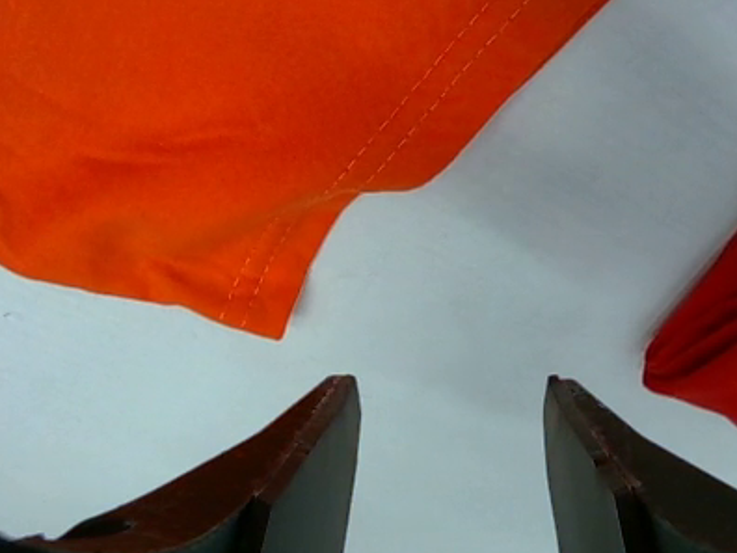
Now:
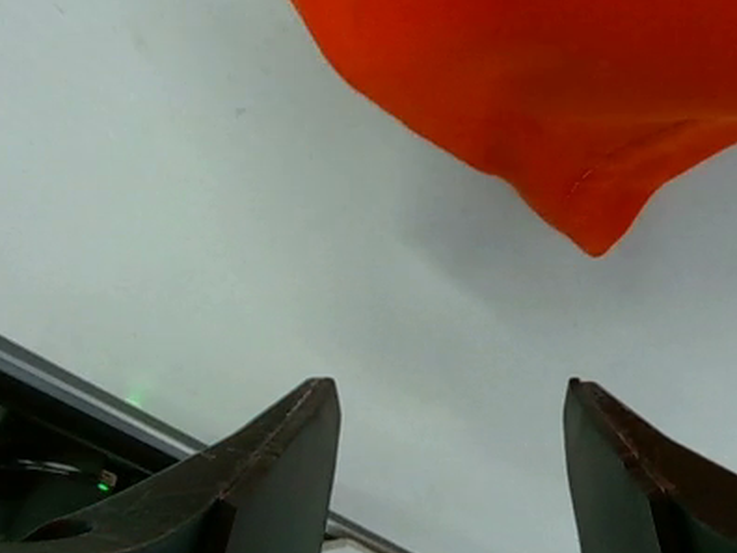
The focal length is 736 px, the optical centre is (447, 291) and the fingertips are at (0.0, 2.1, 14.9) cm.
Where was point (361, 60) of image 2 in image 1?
[24, 260]
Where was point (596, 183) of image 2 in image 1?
[248, 288]
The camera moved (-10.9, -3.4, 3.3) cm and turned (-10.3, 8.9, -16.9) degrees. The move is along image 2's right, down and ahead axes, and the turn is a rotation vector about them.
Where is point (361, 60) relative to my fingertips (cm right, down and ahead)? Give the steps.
In image 1: (24, 260)
Lens distortion: small
With the camera's turn undone = (24, 260) rotated by (10.3, -8.9, 16.9) degrees = (-112, -46)
Shift in x = -112 - 361 = -473 px
Pixels from centre = -112 - 447 = -559 px
Depth = (focal length * move right - pixels from centre * move ahead) / shift = (736 * (-10.9) - (-559) * 3.3) / (-473) = (-8022.4 - (-1844.7)) / (-473) = -6177.7 / (-473) = 13.1 cm
Right of the camera = (x - centre x) * depth / focal length = (361 - 447) * 13.1 / 736 = -1.5 cm
Down from the camera = (y - centre y) * depth / focal length = (60 - 291) * 13.1 / 736 = -4.1 cm
From the fingertips = (right, down, depth) - fingertips = (-1.5, -4.1, 13.1) - (0.0, 2.1, 14.9) = (-1.5, -6.2, -1.8) cm
If I closed now, would that point be between the fingertips? no
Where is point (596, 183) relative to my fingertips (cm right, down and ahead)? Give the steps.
In image 1: (248, 288)
Lens distortion: small
With the camera's turn undone = (248, 288) rotated by (10.3, -8.9, 16.9) degrees = (144, 71)
Shift in x = 144 - 596 = -452 px
Pixels from centre = 144 - 447 = -303 px
Depth = (focal length * move right - pixels from centre * move ahead) / shift = (736 * (-10.9) - (-303) * 3.3) / (-452) = (-8022.4 - (-999.9)) / (-452) = -7022.5 / (-452) = 15.5 cm
Right of the camera = (x - centre x) * depth / focal length = (596 - 447) * 15.5 / 736 = 3.1 cm
Down from the camera = (y - centre y) * depth / focal length = (183 - 291) * 15.5 / 736 = -2.3 cm
From the fingertips = (right, down, depth) - fingertips = (3.1, -2.3, 15.5) - (0.0, 2.1, 14.9) = (3.1, -4.4, 0.6) cm
If I closed now, would that point be between the fingertips? no
